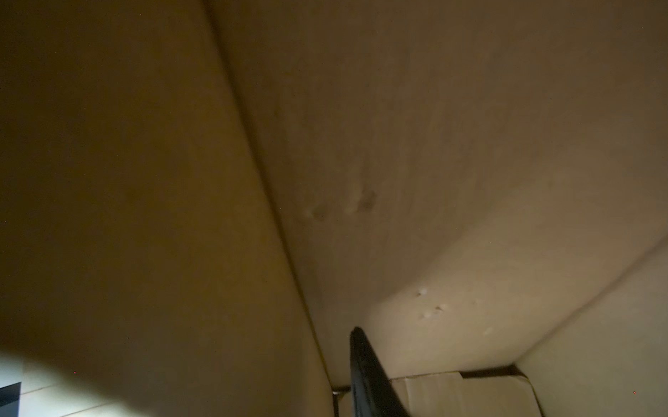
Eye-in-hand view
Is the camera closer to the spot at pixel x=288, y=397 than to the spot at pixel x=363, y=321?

yes

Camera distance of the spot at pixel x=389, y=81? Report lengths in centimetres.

about 4.4 cm

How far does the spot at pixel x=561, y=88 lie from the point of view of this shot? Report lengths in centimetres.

about 4.7 cm

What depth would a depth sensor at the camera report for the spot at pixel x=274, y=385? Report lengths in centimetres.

about 6.5 cm

